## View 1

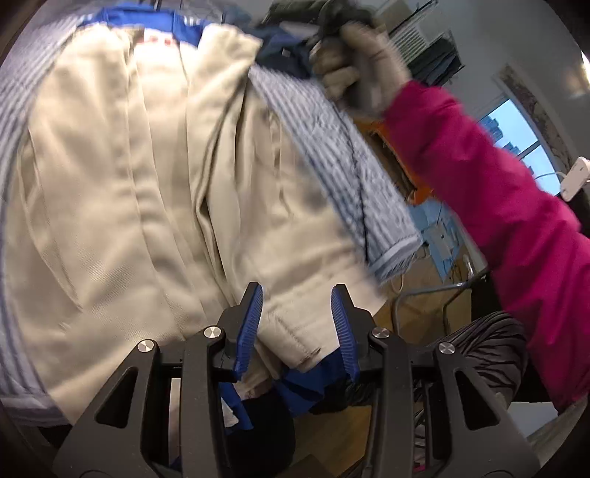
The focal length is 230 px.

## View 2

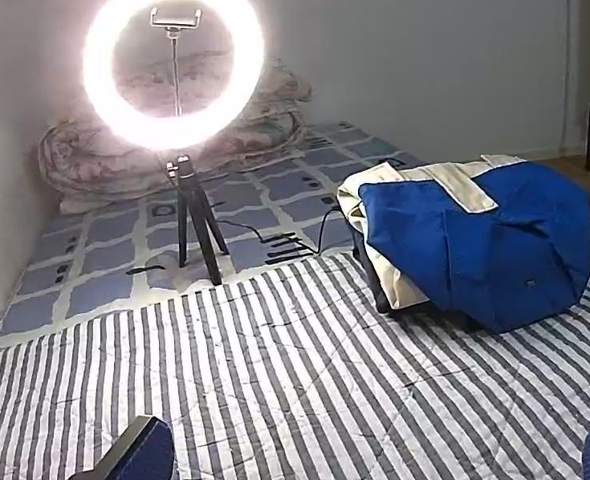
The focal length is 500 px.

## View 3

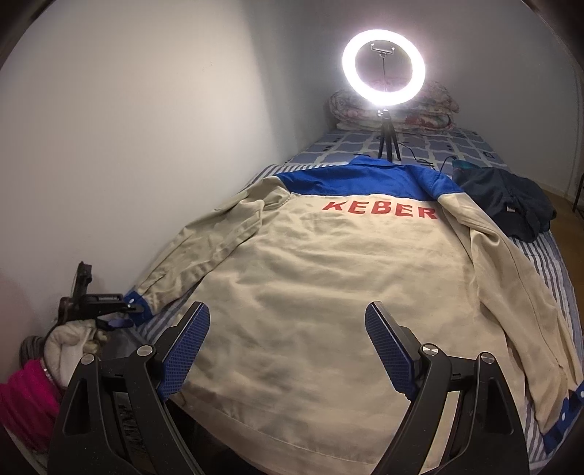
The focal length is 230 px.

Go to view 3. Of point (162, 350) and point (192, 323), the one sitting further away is point (192, 323).
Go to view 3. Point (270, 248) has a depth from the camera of 0.47 m.
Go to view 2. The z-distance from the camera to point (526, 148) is 2.19 m.
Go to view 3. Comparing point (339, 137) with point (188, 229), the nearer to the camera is point (188, 229).
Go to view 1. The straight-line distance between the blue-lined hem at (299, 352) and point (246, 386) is 0.05 m.
